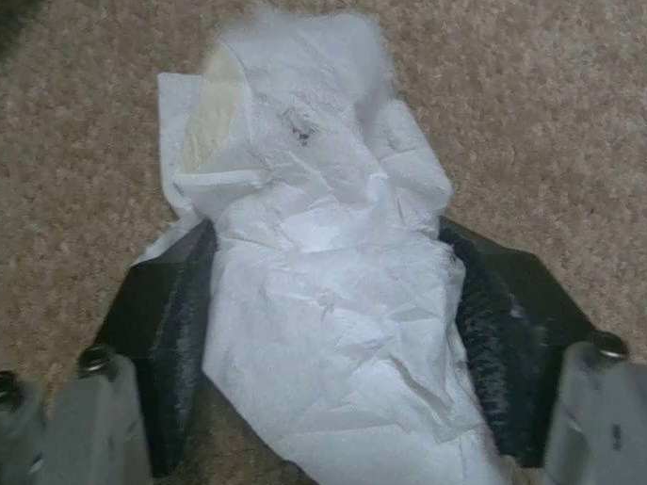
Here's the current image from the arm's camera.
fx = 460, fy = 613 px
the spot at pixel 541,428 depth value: 100 millimeters.
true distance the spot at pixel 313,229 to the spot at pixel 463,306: 42 millimeters.
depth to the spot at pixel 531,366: 99 millimeters.
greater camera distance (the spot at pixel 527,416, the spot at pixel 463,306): The spot at pixel 463,306.
